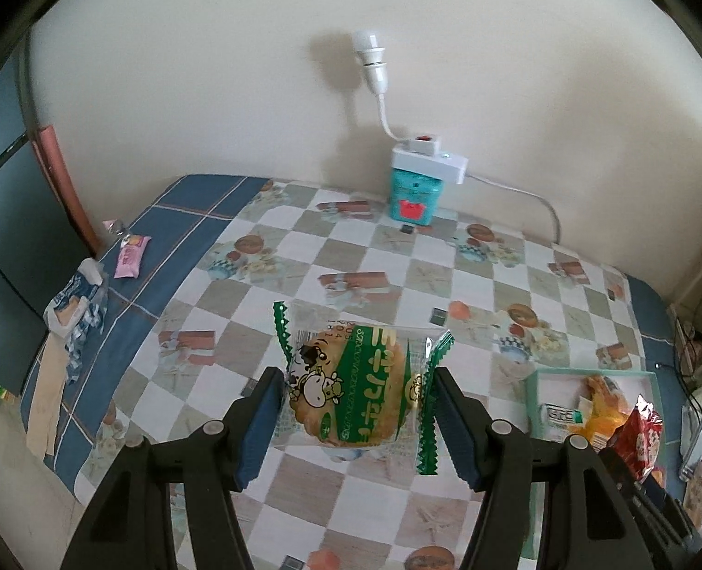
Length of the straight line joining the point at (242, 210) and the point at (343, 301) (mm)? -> 279
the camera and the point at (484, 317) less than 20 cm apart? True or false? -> false
